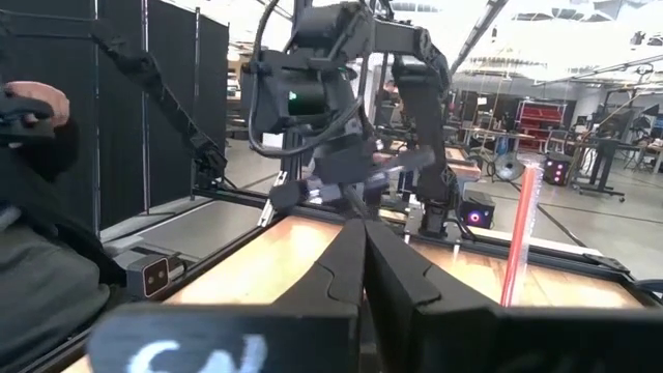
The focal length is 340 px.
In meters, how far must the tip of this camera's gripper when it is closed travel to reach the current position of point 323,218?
0.71

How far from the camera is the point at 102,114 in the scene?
216.6 centimetres

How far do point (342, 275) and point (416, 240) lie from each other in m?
0.71

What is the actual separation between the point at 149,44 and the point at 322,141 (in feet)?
8.75

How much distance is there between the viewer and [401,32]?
46.3 centimetres

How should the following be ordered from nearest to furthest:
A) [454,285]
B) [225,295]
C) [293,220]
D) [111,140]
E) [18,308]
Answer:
[454,285] → [18,308] → [225,295] → [293,220] → [111,140]

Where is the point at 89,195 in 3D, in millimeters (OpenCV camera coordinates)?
(-1573, 69, 2173)

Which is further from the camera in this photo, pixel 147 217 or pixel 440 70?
pixel 147 217

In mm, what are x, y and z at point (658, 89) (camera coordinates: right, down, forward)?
(3878, -1122, 3937)

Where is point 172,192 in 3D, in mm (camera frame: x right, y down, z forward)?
(-1379, 65, 2923)

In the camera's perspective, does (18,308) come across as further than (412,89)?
No

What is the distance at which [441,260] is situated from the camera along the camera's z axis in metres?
0.67

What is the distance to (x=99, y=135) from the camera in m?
2.17

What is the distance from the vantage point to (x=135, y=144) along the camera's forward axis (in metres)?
2.46

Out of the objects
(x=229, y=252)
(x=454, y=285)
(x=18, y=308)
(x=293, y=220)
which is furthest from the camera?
(x=293, y=220)

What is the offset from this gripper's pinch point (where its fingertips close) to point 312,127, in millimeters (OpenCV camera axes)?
(-30, -80, 255)

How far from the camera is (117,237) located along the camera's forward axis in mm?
2263

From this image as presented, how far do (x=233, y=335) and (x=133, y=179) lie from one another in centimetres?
285.7

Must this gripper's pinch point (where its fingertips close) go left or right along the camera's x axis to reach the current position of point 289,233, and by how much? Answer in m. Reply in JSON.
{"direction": "left", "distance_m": 0.098}

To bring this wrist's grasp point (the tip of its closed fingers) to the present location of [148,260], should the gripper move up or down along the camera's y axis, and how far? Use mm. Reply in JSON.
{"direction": "down", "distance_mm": 80}

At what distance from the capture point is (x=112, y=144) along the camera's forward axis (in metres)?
2.28

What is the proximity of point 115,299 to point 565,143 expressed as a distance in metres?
5.06

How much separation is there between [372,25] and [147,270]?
0.40 meters

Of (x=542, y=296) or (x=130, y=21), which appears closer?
(x=542, y=296)

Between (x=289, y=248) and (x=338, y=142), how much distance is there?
1.138ft

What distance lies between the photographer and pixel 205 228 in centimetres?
258.2

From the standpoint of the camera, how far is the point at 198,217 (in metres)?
2.77
